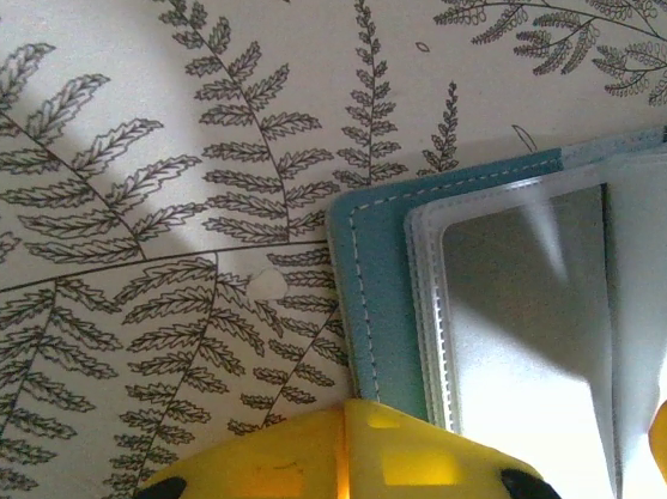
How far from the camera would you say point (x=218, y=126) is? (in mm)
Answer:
79mm, roughly.
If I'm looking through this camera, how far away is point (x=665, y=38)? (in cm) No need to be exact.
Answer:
Depth: 13cm.
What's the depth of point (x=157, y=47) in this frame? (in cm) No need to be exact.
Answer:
That's 7cm.
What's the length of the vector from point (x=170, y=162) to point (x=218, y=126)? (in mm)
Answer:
Around 10mm, point to point.
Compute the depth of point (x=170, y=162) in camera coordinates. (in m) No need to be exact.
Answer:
Estimated at 0.08m.
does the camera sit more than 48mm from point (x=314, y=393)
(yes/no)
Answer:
yes
